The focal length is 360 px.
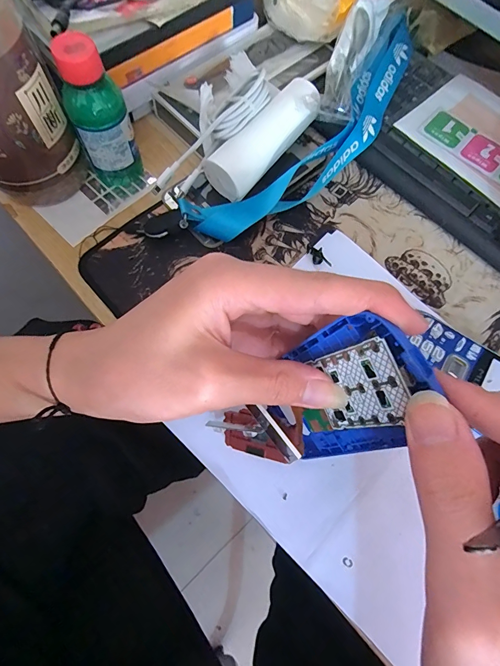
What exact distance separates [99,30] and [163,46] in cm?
5.1

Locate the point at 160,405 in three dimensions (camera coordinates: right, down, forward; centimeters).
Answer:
(-3.8, 3.1, 15.2)

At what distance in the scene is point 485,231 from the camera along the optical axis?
0.30 meters

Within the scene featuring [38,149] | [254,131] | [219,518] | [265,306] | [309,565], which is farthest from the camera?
[219,518]

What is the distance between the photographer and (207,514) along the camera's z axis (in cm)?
92.9

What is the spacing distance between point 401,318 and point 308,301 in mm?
36

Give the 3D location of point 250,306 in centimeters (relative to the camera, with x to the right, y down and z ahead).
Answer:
(0.0, -1.1, 15.1)

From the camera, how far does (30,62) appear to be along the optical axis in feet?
0.71

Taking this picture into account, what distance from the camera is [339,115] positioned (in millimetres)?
301

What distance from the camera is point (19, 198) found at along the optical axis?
29.0 cm

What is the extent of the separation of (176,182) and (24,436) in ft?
0.98

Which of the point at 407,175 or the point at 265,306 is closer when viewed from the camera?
the point at 265,306

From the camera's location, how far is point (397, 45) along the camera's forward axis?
341 millimetres

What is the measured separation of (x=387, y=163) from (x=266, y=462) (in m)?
0.28

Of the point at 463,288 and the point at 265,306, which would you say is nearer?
the point at 265,306

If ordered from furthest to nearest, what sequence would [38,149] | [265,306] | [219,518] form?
[219,518]
[38,149]
[265,306]

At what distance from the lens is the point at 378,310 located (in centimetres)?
13.7

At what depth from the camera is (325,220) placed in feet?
1.03

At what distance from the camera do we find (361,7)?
31.6 centimetres

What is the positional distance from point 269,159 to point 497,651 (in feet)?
1.03

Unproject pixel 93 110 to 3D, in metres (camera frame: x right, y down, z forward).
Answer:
(-0.112, -0.160, 0.255)

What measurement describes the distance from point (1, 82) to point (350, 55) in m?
0.28
